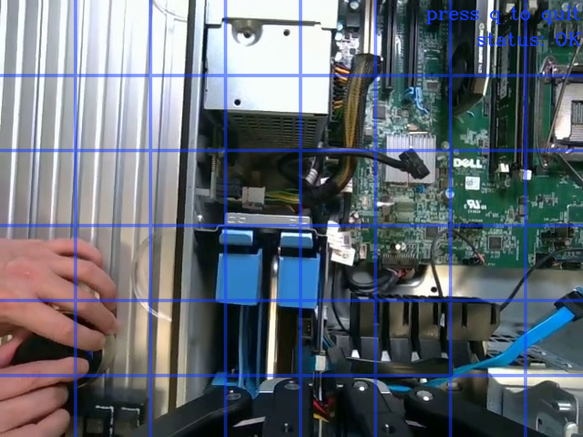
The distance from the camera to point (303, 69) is 7.1 inches.
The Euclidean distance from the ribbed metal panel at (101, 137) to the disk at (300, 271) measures 10.9 inches.
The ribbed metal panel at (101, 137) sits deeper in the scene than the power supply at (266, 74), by 6.8 inches.
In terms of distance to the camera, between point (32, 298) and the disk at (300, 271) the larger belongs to point (32, 298).
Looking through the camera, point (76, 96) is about 13.9 inches away.
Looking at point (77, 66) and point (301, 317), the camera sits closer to point (301, 317).
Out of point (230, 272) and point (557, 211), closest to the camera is point (230, 272).
